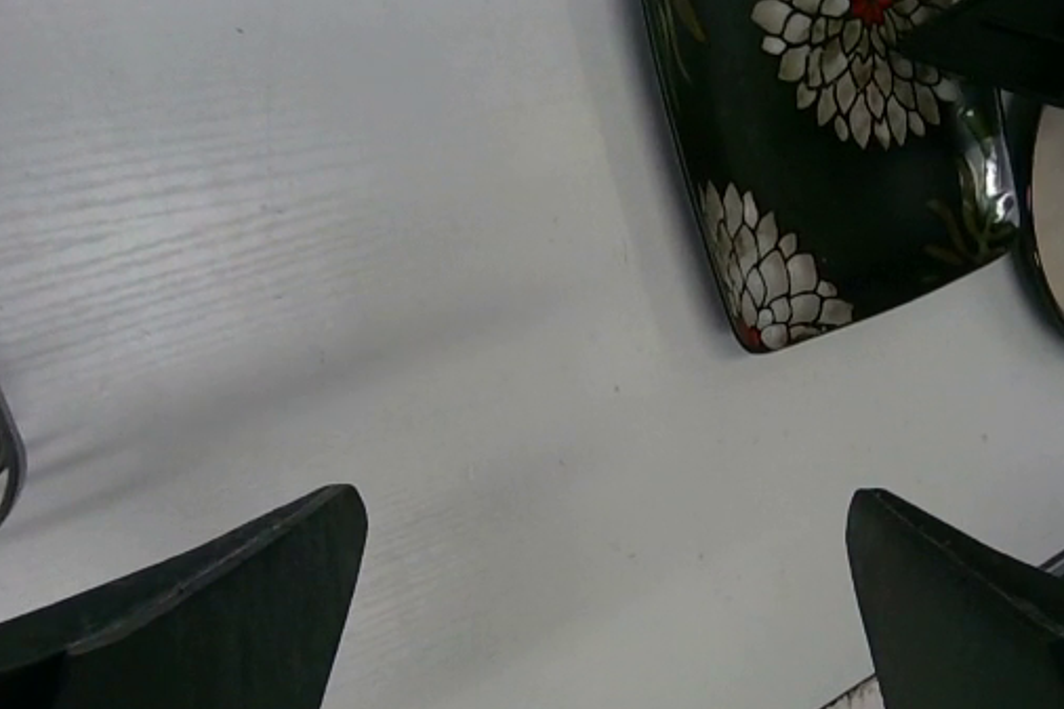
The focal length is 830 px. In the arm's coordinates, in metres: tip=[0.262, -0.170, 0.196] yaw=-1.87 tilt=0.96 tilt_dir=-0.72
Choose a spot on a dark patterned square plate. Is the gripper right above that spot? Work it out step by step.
Dark patterned square plate: pixel (846, 173)
Where the gripper would land: (382, 436)
Gap right in the image ≈ 0.210 m
Gap up in the image ≈ 0.117 m
Image right, in the arm's axes = (cos(yaw), sin(yaw)) = (cos(-1.87), sin(-1.87)) = (-0.295, -0.956)
Image up, in the arm's axes = (-sin(yaw), cos(yaw)) = (0.956, -0.295)
Move = gap right × image right + gap up × image up = 0.210 × (-0.295, -0.956) + 0.117 × (0.956, -0.295) = (0.050, -0.235) m
Target = tip + move = (0.262, -0.170) + (0.050, -0.235) = (0.312, -0.405) m
Distance to move = √(0.050² + (-0.235)²) = 0.240 m
Lined up (within 0.02 m)? 0.240 ≥ 0.02, so no
